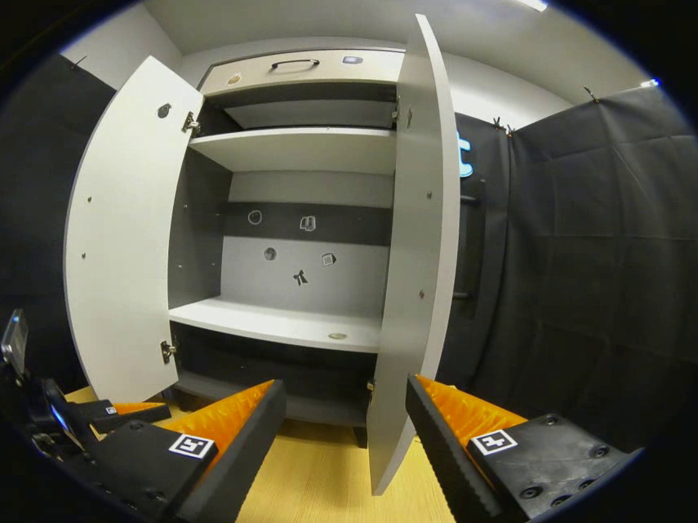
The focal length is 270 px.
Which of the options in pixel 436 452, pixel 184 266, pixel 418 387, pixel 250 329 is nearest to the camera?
pixel 436 452

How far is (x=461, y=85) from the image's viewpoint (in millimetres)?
1113

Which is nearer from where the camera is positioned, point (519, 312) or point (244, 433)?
point (244, 433)

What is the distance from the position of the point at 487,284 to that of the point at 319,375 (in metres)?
0.81

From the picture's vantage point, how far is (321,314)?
0.67m

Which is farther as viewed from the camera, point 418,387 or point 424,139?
point 424,139

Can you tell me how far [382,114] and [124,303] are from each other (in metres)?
0.78

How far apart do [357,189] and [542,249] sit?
0.79 m

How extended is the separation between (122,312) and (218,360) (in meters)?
0.43

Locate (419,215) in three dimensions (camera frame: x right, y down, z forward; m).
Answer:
(0.074, -0.055, 0.265)

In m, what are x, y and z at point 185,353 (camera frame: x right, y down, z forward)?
(-0.431, 0.277, 0.554)

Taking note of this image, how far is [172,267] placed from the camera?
0.49 metres

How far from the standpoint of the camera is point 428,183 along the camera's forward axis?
232 millimetres

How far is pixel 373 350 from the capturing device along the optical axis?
47.3 cm

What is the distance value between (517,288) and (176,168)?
1246 mm

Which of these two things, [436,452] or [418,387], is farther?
[418,387]

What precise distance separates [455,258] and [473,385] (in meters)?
1.21

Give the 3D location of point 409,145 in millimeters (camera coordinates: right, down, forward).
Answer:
(85, -183, 324)

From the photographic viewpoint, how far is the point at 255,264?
0.72m

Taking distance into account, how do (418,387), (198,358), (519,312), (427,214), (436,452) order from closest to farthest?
(436,452) → (418,387) → (427,214) → (198,358) → (519,312)

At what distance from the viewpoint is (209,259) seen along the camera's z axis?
2.137 ft

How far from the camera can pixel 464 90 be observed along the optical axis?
1.11 m

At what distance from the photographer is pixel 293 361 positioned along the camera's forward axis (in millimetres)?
770
